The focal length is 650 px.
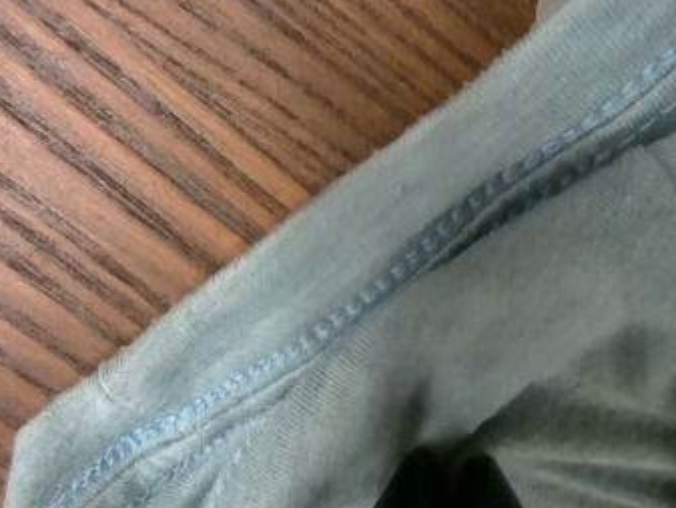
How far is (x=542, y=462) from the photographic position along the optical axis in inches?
3.53

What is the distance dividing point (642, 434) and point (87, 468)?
7.8cm

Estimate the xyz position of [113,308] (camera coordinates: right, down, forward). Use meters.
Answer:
(-0.028, 0.007, 0.091)

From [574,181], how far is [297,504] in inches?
2.36

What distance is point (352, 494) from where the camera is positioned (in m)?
0.094

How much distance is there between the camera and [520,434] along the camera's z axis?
0.088 metres

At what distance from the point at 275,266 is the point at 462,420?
33mm

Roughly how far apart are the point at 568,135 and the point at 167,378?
0.198 ft

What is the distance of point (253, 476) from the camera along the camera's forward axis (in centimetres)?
9.5

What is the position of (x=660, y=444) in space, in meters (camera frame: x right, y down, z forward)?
(0.046, 0.027, 0.086)

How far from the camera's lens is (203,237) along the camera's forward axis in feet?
0.280

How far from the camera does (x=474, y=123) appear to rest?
74 mm

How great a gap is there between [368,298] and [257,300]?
0.014 meters

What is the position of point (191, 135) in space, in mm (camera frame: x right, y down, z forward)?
(-17, -14, 80)

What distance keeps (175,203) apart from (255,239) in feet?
0.034

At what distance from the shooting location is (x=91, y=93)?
0.261 ft

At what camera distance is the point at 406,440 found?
0.090 metres

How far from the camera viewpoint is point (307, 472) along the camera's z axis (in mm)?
94
